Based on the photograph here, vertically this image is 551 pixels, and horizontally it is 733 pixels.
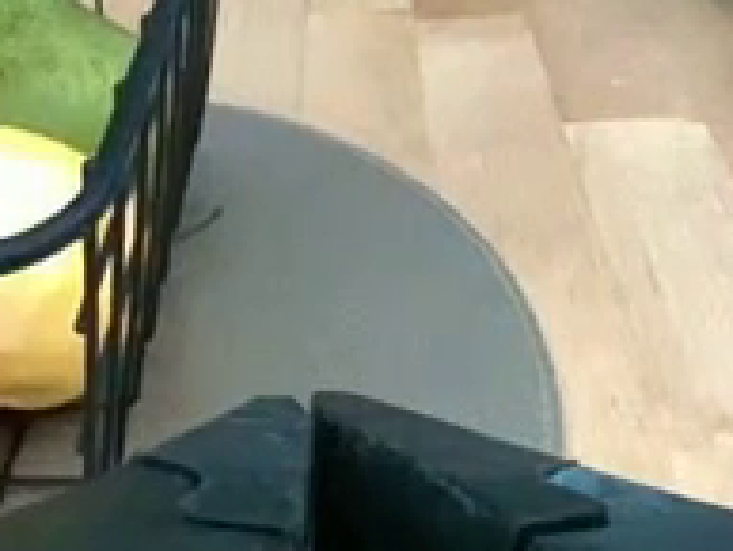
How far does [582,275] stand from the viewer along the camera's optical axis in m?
0.38

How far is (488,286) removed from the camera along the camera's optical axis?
14.74 inches

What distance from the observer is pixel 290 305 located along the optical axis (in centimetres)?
37.0

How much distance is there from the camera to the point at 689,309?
14.38 inches

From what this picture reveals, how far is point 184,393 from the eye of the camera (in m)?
0.34

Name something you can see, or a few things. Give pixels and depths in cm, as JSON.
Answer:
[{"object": "table", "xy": [643, 324], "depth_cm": 35.9}]

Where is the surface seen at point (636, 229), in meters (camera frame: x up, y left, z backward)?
(0.015, -0.082, -0.401)

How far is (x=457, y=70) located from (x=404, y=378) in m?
0.20

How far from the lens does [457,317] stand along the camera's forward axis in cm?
36.2

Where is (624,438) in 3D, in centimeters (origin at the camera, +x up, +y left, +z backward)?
(-4.0, -6.3, -31.9)

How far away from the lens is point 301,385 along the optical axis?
33.8 cm

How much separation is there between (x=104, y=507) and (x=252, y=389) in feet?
0.89

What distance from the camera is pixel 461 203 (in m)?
0.42
